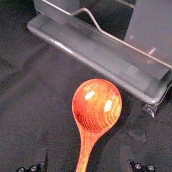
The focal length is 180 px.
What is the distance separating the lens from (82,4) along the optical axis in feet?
1.111

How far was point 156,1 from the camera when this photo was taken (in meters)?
0.155

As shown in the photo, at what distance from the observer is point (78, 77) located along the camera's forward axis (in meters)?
0.265

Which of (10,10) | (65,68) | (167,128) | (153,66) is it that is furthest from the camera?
(10,10)

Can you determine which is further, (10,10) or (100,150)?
(10,10)

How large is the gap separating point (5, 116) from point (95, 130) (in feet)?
0.407

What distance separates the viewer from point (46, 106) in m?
0.246

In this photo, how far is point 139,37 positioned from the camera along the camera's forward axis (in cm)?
19.3

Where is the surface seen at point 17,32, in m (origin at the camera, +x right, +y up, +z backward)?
(-0.116, 0.090, -0.300)

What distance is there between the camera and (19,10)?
324 mm

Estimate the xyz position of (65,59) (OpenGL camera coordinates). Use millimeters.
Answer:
(-32, 40, -277)

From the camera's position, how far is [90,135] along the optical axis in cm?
21.2

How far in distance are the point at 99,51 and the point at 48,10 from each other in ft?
0.313

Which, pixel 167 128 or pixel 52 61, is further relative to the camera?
pixel 52 61

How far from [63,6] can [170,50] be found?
0.142 m

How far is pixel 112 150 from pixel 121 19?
0.734 feet

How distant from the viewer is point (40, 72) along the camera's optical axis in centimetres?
26.7
